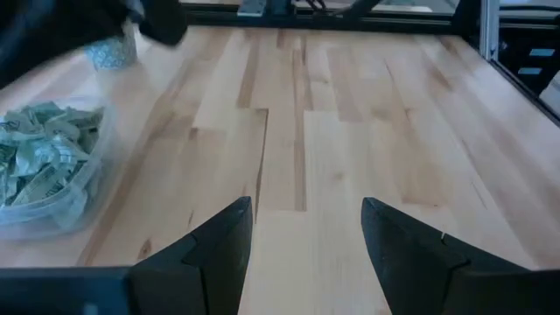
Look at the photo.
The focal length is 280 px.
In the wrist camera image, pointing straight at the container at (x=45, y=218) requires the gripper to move down.
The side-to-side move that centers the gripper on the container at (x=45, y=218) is 0.190 meters left.
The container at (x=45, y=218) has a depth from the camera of 0.212 meters.
